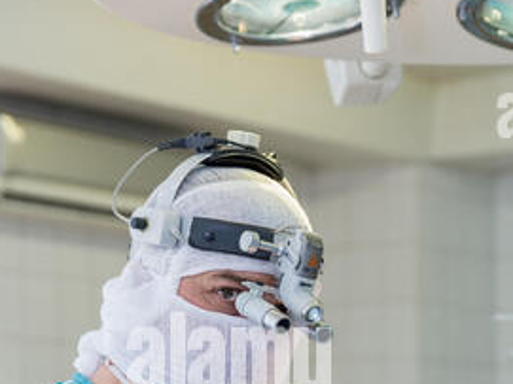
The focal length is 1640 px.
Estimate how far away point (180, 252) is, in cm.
185.9
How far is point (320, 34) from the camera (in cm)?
220.7
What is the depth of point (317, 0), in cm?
217.9
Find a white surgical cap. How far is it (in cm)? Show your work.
Location: (184, 260)
Opposite edges: (76, 358), (269, 178)
Apparent span = √((269 − 76)² + (358 − 178)²) = 264 px
Actual span ≈ 30.4 cm
Depth = focal length × actual span / apparent span = 1640 × 30.4 / 264 = 188.8 cm
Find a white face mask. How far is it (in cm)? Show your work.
Location: (211, 364)
Opposite edges: (129, 345), (284, 379)
Apparent span = √((284 − 129)² + (379 − 345)²) = 159 px
Actual span ≈ 18.1 cm
Depth = focal length × actual span / apparent span = 1640 × 18.1 / 159 = 186.7 cm
